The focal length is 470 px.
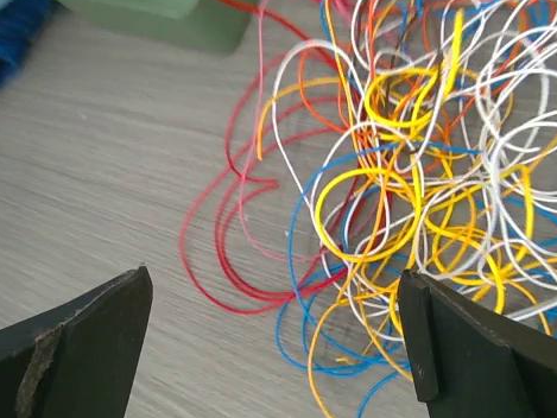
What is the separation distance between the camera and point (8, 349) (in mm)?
81

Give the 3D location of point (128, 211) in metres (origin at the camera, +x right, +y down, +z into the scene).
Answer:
(-0.122, 0.003, 0.381)

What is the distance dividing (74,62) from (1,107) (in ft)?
0.340

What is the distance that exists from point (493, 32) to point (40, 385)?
295 millimetres

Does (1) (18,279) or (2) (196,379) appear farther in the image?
(1) (18,279)

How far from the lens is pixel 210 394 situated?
1.035 feet

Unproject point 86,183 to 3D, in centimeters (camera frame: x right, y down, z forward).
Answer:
(-16.8, -2.2, 40.9)

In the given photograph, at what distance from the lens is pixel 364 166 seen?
285 mm

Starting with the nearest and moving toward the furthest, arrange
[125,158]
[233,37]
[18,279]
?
1. [233,37]
2. [125,158]
3. [18,279]

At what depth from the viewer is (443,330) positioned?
0.377ft

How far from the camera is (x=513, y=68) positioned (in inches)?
10.55

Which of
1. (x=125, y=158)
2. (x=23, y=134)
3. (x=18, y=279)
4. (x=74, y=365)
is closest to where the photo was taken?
(x=74, y=365)

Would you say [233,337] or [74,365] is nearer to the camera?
[74,365]

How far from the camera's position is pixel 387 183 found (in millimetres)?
276

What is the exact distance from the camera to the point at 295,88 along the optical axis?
0.338 metres

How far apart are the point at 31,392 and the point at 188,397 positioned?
26.3cm

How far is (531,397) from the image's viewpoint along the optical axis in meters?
0.073

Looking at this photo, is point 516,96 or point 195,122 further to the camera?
point 195,122

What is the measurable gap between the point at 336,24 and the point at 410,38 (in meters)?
0.057

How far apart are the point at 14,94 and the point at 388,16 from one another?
1.249 ft

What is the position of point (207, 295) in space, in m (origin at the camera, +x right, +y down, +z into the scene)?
(-0.051, 0.062, 0.332)

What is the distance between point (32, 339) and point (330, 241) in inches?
8.46

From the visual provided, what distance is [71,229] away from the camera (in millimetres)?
405
